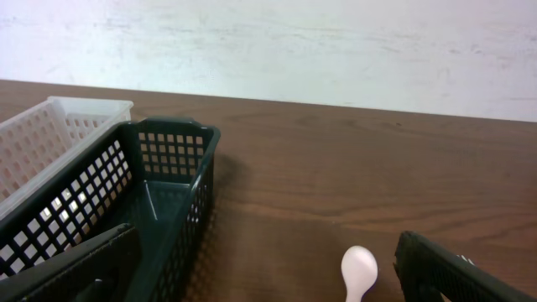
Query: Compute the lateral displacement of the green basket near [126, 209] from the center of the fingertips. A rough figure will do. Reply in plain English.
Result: The lateral move that lines the hand up with the green basket near [126, 209] is 16 cm to the left.
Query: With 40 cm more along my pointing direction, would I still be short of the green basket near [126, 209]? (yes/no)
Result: No.
